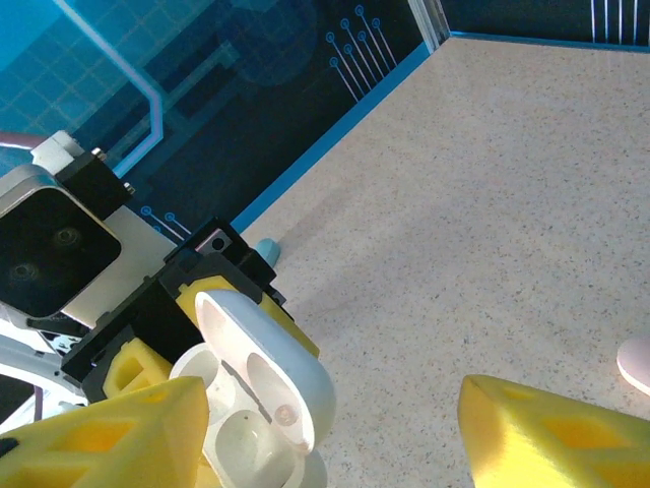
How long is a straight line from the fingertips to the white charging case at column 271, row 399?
About 0.022 m

